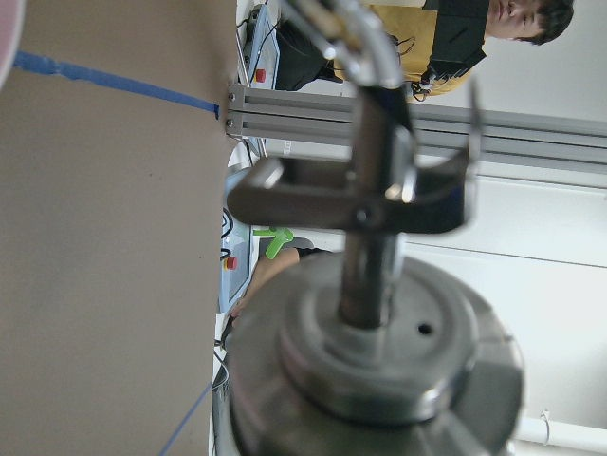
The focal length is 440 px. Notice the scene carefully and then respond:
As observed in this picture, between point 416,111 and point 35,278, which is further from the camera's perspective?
point 416,111

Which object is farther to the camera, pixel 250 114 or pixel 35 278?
pixel 250 114

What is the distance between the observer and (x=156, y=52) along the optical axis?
1.255 feet

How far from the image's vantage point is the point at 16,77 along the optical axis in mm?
237

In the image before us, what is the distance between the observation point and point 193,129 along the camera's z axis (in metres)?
0.483

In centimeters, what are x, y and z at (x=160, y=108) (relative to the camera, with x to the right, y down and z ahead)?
(-13.3, -10.9, 40.5)

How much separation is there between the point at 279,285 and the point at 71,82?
0.216 metres

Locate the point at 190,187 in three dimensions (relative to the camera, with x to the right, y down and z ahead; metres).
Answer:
(-0.130, -0.044, 0.497)

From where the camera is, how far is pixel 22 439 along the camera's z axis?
275 mm

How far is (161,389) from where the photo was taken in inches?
19.07

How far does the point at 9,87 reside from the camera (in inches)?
9.17

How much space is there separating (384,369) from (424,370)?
0.012 m

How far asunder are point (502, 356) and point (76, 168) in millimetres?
280

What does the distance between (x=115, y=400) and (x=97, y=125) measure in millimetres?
238

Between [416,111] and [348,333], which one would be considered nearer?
[348,333]

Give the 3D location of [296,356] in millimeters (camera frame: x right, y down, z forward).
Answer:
(-3, 40, 135)

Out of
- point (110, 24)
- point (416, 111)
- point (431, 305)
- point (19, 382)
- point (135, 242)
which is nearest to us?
point (431, 305)

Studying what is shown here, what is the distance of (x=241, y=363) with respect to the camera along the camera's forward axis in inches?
5.56

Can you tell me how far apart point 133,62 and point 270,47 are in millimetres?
780

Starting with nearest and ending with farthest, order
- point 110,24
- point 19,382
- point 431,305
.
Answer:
point 431,305 → point 19,382 → point 110,24

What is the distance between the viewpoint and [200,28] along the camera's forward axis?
0.470m

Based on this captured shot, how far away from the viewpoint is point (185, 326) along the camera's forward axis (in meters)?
0.533

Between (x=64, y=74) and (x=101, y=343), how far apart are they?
0.675 feet
